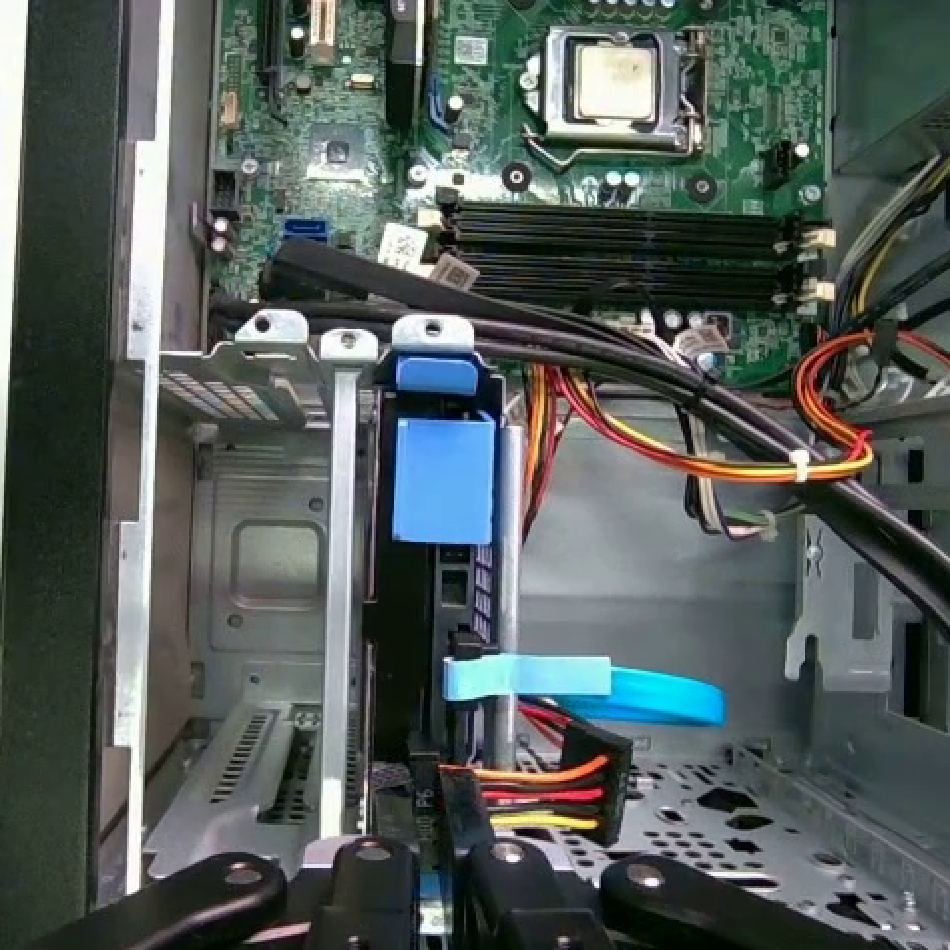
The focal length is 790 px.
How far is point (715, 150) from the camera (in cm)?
31.3
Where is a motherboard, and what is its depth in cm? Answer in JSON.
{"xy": [614, 158], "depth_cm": 31.1}
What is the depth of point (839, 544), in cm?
26.7
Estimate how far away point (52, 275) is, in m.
0.15
